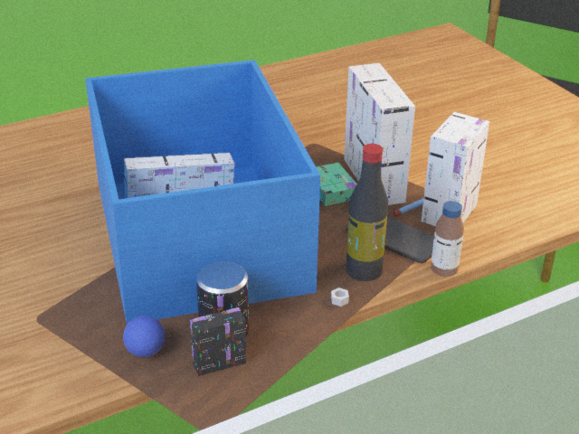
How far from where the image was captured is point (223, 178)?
150.5 centimetres

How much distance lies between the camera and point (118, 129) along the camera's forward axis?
5.471 feet

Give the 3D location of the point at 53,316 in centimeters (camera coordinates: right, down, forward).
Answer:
(-36.0, 15.3, 142.8)

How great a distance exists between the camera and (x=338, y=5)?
14.933 ft

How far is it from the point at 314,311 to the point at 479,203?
43.3cm

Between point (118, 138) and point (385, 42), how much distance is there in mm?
853

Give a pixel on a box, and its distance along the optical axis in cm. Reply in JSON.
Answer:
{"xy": [335, 184], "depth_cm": 169.4}

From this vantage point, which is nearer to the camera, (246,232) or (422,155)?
(246,232)

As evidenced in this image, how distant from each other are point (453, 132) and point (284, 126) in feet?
0.955

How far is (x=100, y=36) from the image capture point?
4.221 meters

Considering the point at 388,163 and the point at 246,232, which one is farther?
the point at 388,163

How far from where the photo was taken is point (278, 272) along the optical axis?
1.439 m

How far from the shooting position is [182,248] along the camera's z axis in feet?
4.476

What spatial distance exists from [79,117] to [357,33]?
99.56 inches

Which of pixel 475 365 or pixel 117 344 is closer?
pixel 475 365

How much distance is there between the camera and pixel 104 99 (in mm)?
1627

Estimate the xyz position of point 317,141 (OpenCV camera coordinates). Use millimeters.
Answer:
(55, -152, 1877)

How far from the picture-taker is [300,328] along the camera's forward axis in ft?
4.634
